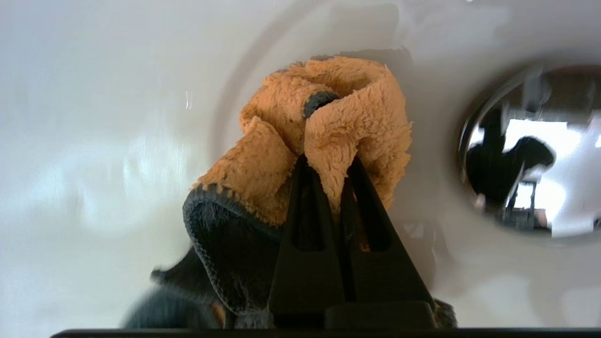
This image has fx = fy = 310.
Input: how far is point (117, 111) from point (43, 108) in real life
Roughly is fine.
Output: 3 cm
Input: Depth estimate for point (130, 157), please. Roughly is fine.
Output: 14 cm
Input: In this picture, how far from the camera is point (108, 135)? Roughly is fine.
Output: 14 cm
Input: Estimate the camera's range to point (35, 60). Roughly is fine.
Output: 13 cm
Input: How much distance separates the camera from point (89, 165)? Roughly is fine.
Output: 14 cm
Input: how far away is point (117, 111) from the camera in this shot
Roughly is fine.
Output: 14 cm
